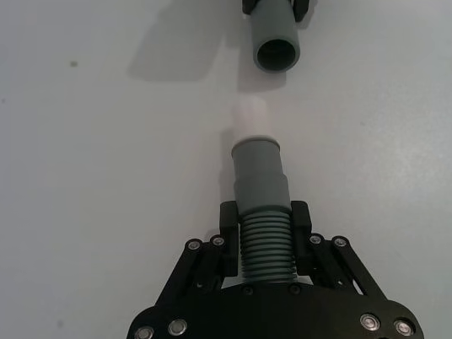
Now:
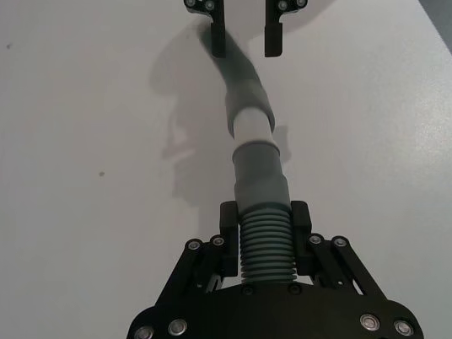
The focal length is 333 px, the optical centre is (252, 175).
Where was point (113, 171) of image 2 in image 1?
[103, 58]
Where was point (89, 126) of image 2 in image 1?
out of view
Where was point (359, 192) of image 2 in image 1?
[437, 180]
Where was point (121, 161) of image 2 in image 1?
[118, 49]
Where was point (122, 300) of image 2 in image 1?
[66, 232]
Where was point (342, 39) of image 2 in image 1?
[434, 1]
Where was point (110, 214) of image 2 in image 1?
[83, 110]
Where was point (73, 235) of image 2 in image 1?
[19, 122]
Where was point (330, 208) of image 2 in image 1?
[395, 189]
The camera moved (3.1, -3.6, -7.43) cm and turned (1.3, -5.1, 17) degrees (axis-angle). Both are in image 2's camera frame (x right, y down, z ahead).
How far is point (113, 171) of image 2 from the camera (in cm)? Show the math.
Match in image 1: (103, 58)
Lens distortion: small
Corrected for the turn = (103, 58) rotated by (-1.3, 5.1, -17) degrees = (113, 113)
Disparity in y = 113 - 171 = -58 px
Pixels from centre = 113 - 175 = -62 px
Depth = (focal length * move down - pixels from centre * move ahead) / disparity = (333 * (-3.6) - (-62) * (-7.43)) / (-58) = (-1198.8 - 460.66) / (-58) = -1659.46 / (-58) = 28.6 cm
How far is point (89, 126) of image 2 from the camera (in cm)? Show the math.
Match in image 1: out of view, so can't triangulate
Estimated depth ≈ 31.5 cm
